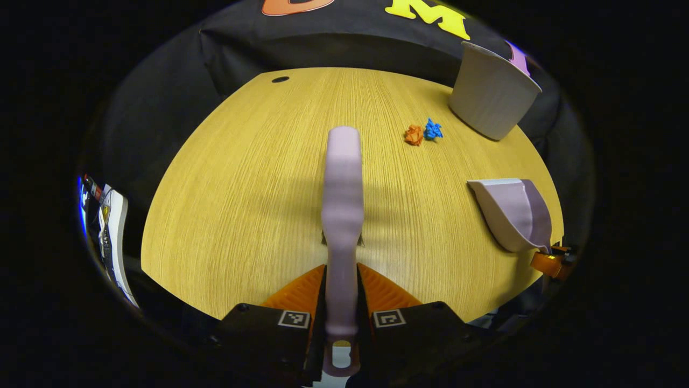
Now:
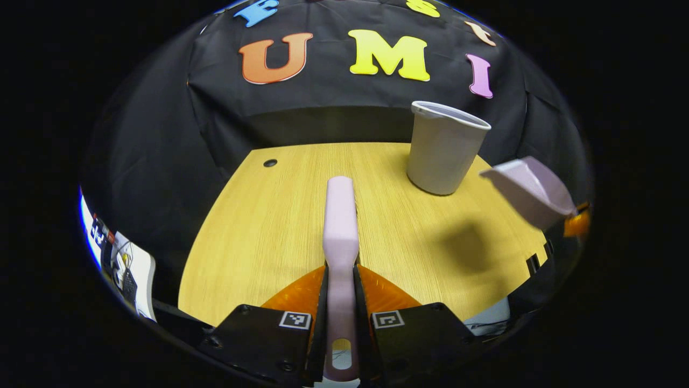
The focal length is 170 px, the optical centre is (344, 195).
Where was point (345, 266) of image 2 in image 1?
moved
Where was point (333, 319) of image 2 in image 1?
on the gripper
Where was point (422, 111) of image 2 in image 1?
moved
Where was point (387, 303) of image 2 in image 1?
on the gripper
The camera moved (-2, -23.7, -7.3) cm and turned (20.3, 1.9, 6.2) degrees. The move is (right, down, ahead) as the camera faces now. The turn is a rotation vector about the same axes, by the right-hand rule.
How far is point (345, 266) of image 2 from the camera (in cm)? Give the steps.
Match in image 1: it moved, so can't triangulate
Estimated depth ≈ 12.9 cm
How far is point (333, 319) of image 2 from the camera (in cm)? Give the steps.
Match in image 1: it moves with the camera, so can't triangulate
Estimated depth ≈ 8.9 cm
